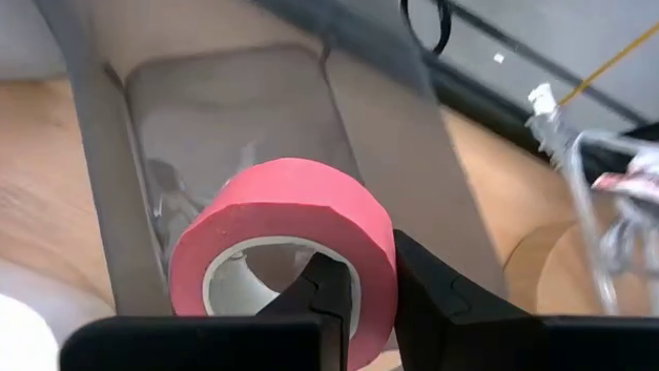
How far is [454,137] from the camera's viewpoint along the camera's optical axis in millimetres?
241

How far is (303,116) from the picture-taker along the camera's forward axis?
0.708ft

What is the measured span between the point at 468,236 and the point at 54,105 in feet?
0.83

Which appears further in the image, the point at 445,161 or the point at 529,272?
the point at 445,161

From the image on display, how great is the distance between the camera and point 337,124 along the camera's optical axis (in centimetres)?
22.0

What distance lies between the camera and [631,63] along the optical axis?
1614mm

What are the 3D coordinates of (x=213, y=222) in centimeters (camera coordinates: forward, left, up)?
(8.2, 2.8, -0.9)

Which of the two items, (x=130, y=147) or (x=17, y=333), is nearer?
(x=17, y=333)

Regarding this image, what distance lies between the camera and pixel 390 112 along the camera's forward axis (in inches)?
9.09

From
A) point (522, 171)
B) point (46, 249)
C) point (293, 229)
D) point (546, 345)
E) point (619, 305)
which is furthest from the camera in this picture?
point (522, 171)

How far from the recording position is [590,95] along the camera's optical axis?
1.49 m

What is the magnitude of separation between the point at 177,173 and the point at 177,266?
114 millimetres

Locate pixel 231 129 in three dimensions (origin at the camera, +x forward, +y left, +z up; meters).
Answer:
(0.203, 0.058, 0.033)

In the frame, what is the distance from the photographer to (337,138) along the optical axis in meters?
0.22

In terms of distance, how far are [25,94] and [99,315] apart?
0.12 metres

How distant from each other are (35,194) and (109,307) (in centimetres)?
6.8

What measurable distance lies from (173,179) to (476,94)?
0.20m

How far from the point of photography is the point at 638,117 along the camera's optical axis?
1519mm

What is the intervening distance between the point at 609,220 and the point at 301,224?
0.22 metres

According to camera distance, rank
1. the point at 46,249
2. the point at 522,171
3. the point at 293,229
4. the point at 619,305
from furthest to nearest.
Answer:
the point at 522,171, the point at 619,305, the point at 46,249, the point at 293,229

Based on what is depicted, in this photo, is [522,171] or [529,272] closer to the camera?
[529,272]

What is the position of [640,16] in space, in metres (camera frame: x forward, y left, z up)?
(1.733, -1.591, 0.866)

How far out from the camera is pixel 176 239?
0.18 meters
